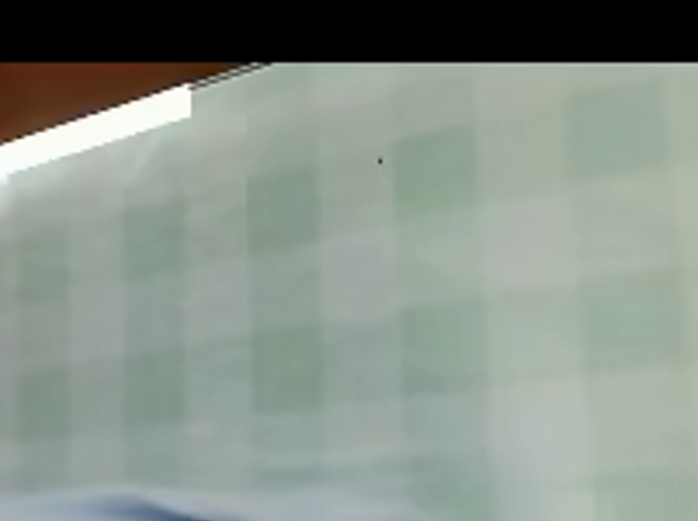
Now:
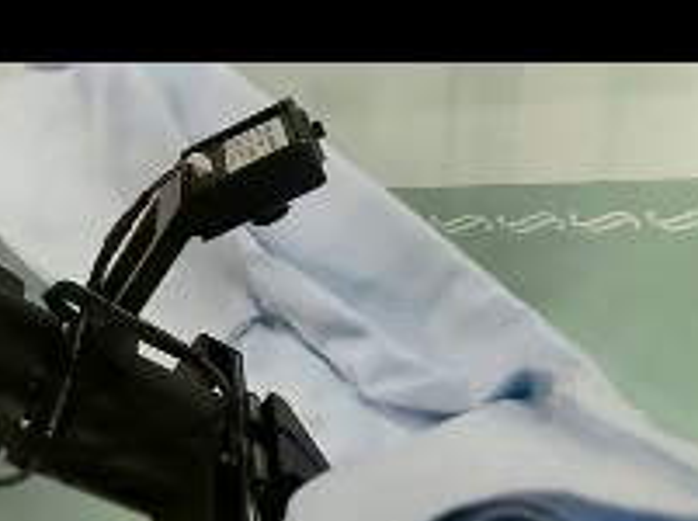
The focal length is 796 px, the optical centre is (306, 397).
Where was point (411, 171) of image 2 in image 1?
out of view
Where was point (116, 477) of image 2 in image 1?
out of view
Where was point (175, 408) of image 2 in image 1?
out of view
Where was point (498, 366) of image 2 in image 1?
out of view
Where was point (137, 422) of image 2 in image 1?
out of view
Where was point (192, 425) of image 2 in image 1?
out of view
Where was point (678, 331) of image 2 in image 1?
out of view
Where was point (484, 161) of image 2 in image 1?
out of view
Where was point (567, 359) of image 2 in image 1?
out of view
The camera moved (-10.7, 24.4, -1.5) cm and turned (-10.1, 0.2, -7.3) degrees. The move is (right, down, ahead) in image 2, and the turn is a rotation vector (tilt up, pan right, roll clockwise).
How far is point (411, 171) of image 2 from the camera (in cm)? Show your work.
Match in image 1: out of view, so can't triangulate
Estimated depth ≈ 43.9 cm
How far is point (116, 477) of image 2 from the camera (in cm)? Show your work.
Match in image 1: out of view, so can't triangulate
Estimated depth ≈ 29.1 cm
